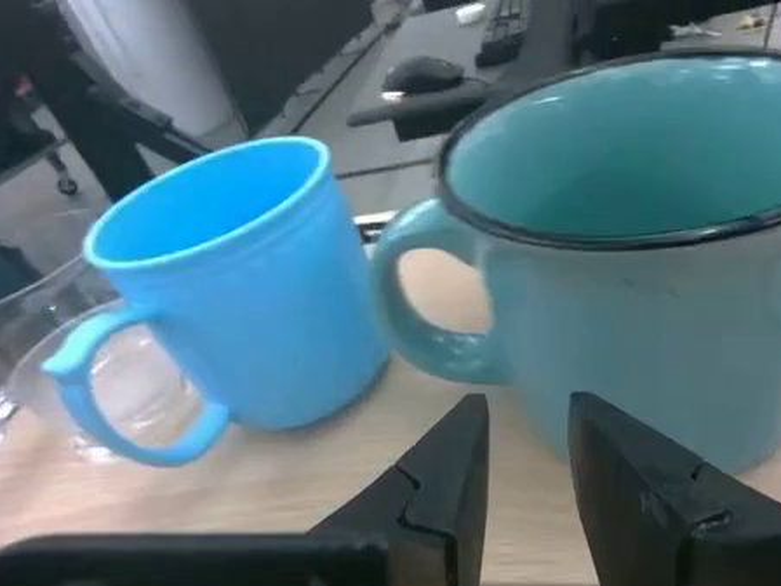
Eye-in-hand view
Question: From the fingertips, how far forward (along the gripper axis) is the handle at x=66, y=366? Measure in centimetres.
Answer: Around 4.4 cm to go.

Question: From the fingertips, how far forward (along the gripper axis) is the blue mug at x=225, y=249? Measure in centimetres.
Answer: Around 6.4 cm to go.

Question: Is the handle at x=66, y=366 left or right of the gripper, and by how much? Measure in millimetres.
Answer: 124 mm left to line up with the handle at x=66, y=366.

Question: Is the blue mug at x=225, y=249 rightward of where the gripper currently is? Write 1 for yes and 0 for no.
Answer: 0

